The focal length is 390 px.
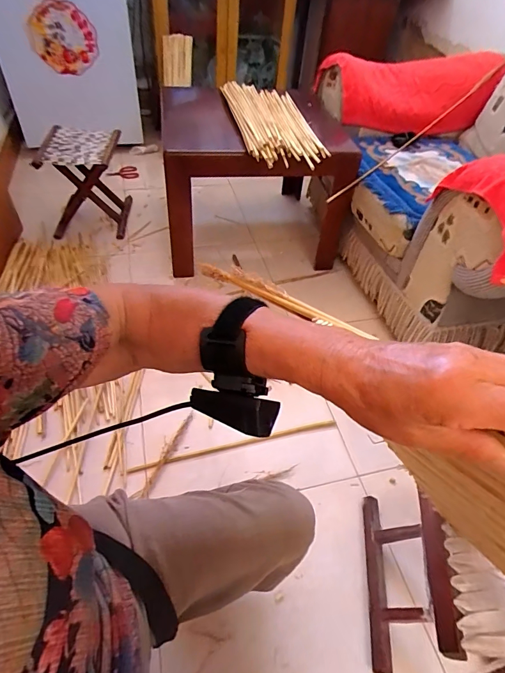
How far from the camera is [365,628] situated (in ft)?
2.363

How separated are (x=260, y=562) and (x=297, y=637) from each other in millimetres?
380

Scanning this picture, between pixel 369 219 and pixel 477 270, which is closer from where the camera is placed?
pixel 477 270

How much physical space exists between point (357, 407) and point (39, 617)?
223mm

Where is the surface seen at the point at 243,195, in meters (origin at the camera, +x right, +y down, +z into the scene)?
(-0.039, -0.645, 1.780)

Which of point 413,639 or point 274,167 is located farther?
point 274,167

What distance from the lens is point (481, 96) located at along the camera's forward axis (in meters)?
1.319

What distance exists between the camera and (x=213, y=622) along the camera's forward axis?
2.360 ft

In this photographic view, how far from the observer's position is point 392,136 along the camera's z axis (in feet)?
4.365

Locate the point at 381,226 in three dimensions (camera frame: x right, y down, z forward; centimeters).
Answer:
(36.9, -31.6, 112.0)

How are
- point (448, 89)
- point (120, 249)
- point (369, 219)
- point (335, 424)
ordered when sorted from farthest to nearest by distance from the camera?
point (120, 249) > point (448, 89) > point (369, 219) > point (335, 424)

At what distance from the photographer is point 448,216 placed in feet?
2.985

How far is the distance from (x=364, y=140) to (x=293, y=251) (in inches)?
17.70

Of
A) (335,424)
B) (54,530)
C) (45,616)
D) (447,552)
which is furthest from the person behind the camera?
(335,424)

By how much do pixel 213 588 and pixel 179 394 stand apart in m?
0.574

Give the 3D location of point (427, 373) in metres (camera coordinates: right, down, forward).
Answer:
(0.091, 0.019, 0.203)

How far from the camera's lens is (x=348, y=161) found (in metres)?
1.157

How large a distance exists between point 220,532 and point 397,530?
49.4 cm

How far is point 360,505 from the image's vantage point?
88.4 cm

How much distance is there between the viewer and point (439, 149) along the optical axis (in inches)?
51.25

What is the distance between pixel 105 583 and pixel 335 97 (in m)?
1.435

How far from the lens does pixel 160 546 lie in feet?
1.503

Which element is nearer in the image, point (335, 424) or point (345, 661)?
point (345, 661)
